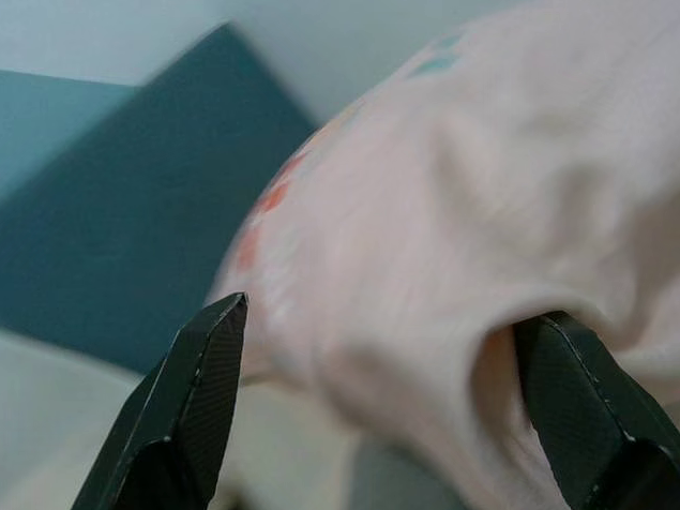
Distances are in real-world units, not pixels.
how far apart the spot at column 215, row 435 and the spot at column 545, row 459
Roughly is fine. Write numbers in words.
seven centimetres

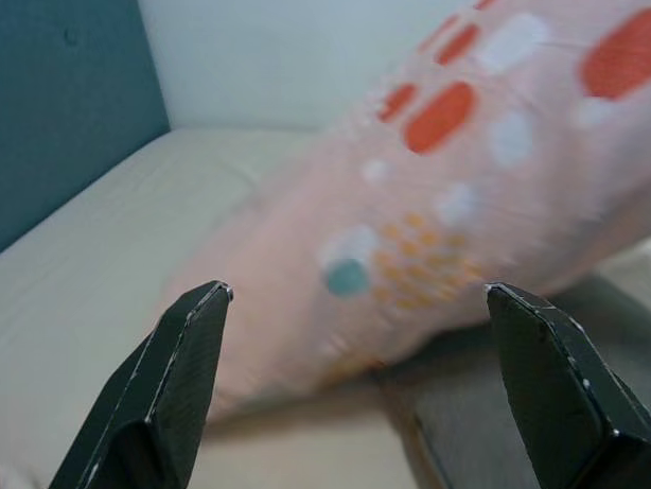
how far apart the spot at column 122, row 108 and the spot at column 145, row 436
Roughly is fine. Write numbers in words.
ninety-one centimetres

